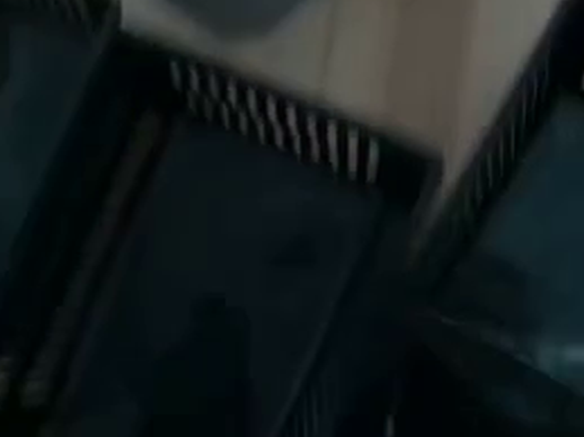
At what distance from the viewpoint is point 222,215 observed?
0.26 meters

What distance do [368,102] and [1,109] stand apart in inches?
5.44

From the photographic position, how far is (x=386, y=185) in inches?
9.29

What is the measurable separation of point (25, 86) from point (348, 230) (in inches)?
5.23

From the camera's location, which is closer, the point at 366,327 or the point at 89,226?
the point at 366,327

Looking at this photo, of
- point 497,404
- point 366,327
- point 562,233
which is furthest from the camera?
point 562,233

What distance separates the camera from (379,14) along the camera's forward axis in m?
0.26

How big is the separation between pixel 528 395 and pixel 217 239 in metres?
0.19

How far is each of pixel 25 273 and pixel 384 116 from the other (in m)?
0.13

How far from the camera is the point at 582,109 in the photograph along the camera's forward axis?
0.25 m

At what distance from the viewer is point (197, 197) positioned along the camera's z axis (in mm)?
262

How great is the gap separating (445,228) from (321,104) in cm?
5.0

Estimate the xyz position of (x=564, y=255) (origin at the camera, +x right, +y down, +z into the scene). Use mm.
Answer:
(91, 12, 246)

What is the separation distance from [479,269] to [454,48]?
76 mm

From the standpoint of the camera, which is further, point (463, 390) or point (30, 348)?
point (30, 348)

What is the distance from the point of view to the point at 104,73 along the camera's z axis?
22.8 cm

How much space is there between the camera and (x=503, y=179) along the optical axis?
0.24 meters

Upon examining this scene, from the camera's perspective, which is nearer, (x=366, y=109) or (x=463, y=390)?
(x=463, y=390)

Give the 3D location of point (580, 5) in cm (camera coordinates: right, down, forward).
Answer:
(8.1, -6.0, 20.8)

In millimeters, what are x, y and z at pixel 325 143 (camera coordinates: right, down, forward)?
(10, -24, 230)

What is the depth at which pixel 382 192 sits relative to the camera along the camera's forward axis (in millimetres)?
242

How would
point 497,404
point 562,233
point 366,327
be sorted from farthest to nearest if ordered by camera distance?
1. point 562,233
2. point 366,327
3. point 497,404

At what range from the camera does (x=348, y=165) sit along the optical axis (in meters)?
0.24
